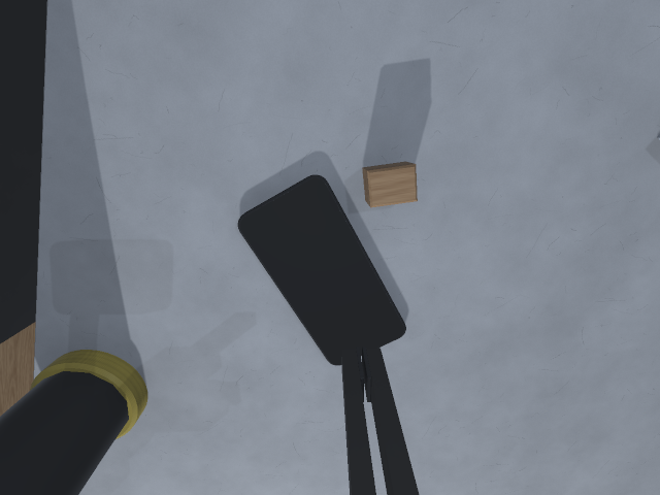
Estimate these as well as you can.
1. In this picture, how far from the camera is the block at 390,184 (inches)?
8.0
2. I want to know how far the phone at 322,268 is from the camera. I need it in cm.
24.3
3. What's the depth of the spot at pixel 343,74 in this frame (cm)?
20.7
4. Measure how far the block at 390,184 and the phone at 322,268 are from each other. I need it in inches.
3.3
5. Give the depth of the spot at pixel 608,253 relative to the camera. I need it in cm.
25.5
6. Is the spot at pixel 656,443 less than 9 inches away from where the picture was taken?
no
